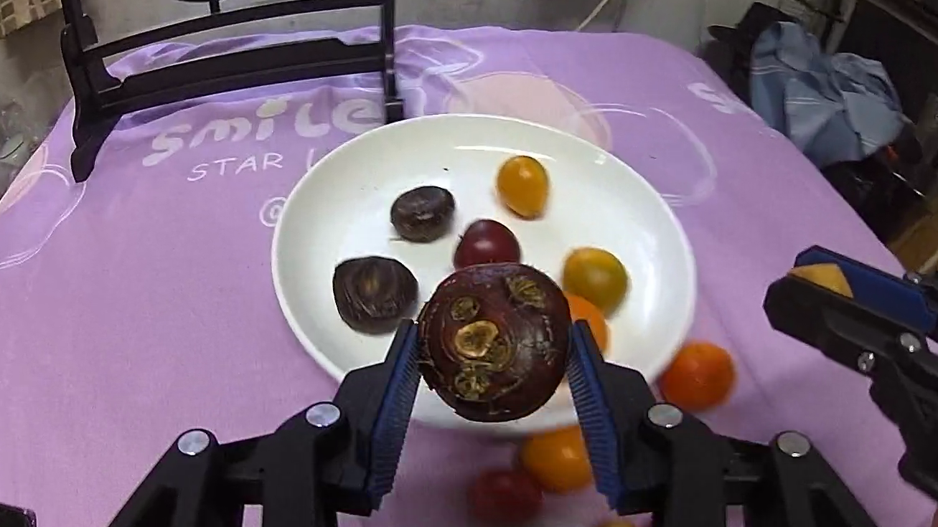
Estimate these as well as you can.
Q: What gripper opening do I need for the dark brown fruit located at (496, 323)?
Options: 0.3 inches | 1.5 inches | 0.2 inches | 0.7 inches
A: 1.5 inches
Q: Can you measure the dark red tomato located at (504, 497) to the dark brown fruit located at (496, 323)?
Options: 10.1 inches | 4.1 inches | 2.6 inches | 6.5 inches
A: 4.1 inches
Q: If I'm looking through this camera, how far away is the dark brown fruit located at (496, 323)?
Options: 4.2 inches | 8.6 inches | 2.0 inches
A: 4.2 inches
